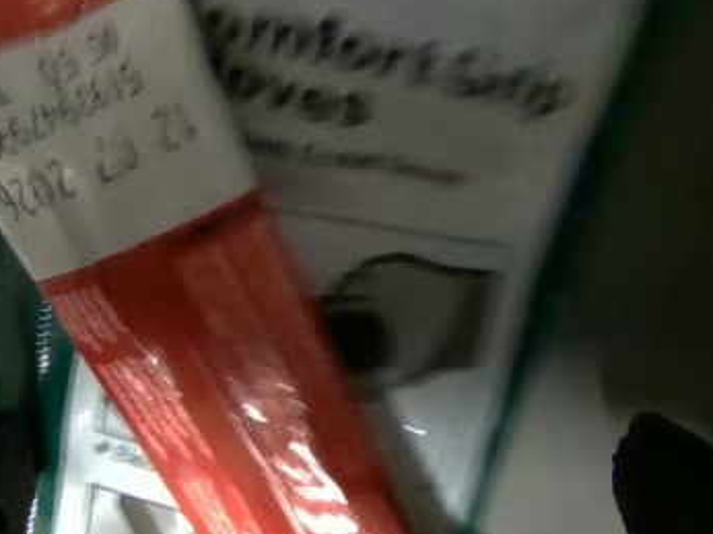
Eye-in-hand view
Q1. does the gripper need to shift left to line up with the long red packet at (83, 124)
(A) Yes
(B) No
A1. (A) Yes

